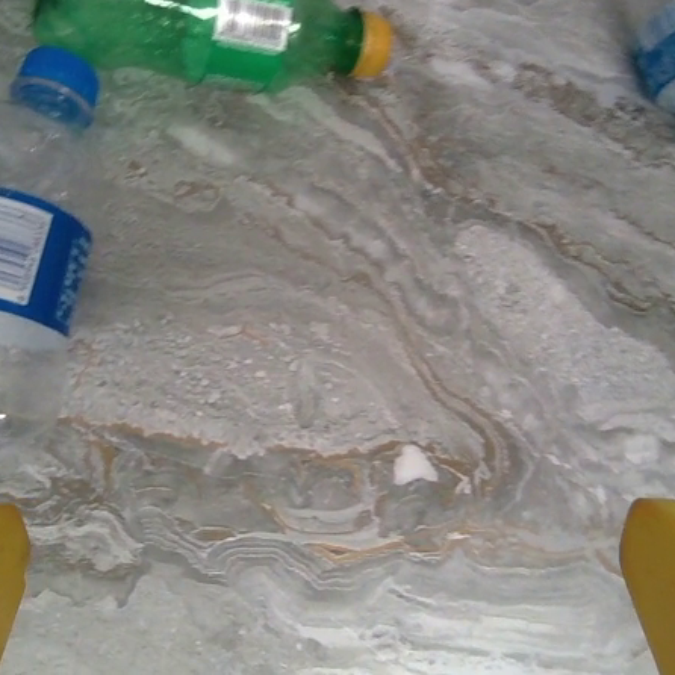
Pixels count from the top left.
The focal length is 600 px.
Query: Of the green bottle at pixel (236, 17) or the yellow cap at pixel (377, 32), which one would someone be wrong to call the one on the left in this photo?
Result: The yellow cap
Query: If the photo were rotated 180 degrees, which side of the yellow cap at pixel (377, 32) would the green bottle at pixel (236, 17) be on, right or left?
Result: Right
